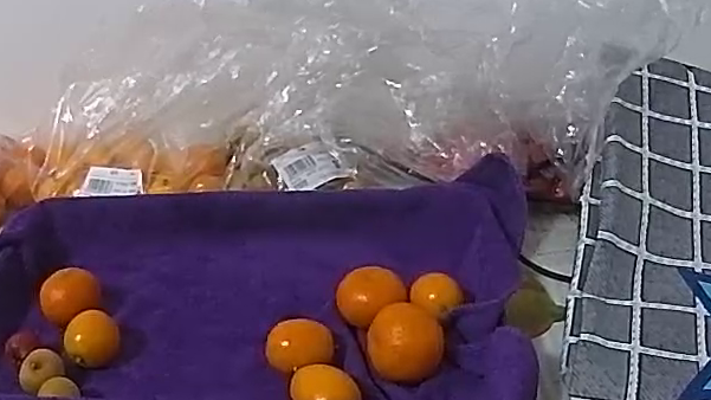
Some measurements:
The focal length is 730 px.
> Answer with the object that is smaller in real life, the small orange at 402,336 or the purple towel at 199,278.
The small orange.
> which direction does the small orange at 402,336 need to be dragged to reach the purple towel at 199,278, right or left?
Left.
